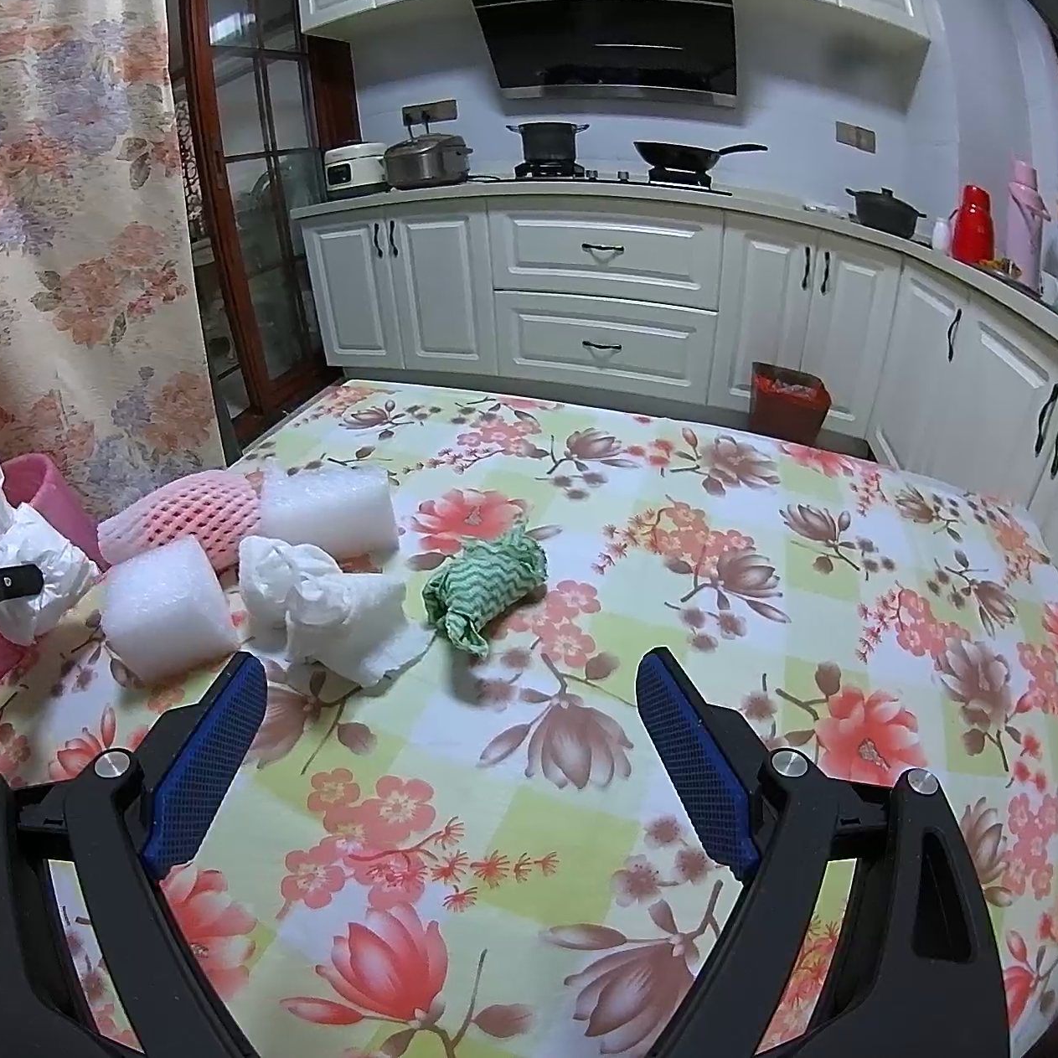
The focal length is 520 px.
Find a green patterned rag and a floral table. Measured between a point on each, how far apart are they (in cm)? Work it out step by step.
Green patterned rag: pixel (488, 585), depth ~ 26.4 cm
Floral table: pixel (702, 640), depth ~ 25.5 cm
Gap across the image ~ 12.3 cm
Depth gap = 26.4 - 25.5 = 0.9 cm
Distance = sqrt(gap across the image**2 + depth gap**2) = sqrt(12.3**2 + 0.9**2) = 12.3 cm
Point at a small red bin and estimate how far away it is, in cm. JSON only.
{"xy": [790, 401], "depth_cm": 119.2}
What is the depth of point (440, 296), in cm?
169.7
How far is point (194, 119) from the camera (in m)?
1.24
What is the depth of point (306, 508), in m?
0.31
